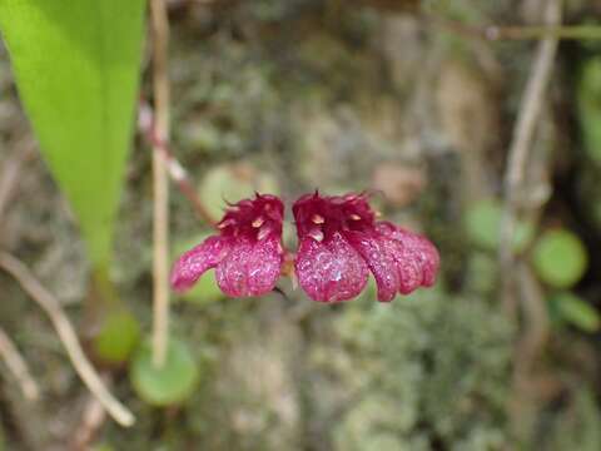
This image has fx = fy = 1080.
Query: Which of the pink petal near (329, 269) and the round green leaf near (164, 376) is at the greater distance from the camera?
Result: round green leaf
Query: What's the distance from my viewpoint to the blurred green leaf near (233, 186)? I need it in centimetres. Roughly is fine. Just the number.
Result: 10
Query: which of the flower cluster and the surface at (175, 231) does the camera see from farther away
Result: surface at (175, 231)
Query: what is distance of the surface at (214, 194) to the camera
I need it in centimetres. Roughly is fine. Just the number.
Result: 10
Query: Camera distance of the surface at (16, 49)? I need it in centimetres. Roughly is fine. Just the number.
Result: 7
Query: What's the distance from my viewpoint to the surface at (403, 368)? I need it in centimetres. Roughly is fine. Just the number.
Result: 10
